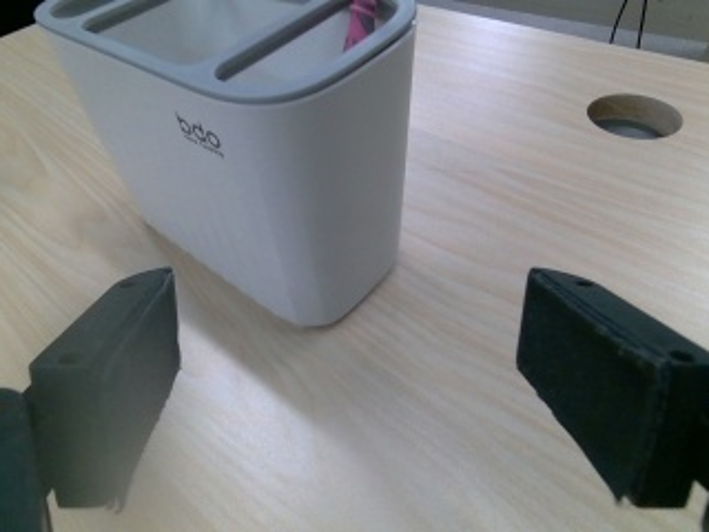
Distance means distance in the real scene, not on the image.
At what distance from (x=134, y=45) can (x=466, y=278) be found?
17.7 centimetres

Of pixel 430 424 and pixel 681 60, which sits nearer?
pixel 430 424

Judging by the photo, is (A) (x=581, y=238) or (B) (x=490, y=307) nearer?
(B) (x=490, y=307)

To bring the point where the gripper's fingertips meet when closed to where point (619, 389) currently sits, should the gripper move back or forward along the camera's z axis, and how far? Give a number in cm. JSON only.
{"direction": "back", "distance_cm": 3.8}

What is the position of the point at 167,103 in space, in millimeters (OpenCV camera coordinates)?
(-59, -51, 146)

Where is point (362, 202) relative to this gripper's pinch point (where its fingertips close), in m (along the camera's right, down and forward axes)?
(0.005, -0.029, 0.058)

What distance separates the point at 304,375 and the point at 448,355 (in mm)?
59

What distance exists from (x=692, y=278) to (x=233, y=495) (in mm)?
210

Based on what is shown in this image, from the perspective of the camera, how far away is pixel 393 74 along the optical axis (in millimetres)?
147

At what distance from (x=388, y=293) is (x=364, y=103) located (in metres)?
0.102

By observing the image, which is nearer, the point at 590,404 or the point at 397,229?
the point at 590,404

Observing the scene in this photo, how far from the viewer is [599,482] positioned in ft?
0.548

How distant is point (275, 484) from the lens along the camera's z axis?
16.7 centimetres

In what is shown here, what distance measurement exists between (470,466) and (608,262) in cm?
11.9

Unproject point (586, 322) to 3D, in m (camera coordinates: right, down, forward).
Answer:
(0.037, 0.009, 0.081)

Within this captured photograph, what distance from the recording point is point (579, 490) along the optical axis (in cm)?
16.5

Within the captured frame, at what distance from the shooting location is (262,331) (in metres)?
0.211

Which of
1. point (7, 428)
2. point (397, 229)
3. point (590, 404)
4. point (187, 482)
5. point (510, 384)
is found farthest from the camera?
point (397, 229)

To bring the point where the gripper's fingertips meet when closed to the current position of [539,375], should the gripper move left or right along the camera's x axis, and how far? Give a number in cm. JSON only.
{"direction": "right", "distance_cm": 3.7}

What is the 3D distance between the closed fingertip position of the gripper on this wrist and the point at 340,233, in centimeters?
6.1

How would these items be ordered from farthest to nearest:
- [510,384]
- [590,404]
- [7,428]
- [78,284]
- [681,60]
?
1. [681,60]
2. [78,284]
3. [510,384]
4. [590,404]
5. [7,428]

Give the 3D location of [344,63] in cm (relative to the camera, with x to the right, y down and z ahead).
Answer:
(-0.3, -5.5, 12.9)

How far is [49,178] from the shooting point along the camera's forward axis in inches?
11.62

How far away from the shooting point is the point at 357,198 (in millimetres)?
166

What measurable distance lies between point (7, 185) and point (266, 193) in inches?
9.82

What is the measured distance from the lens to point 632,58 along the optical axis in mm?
353

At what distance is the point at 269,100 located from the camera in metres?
0.122
